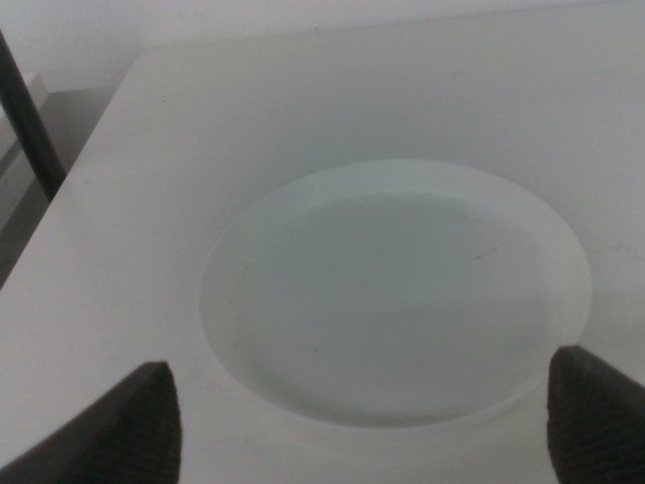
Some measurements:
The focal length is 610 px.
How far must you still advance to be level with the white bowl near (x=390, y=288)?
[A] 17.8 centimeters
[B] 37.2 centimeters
A

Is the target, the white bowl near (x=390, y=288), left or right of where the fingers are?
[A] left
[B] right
B

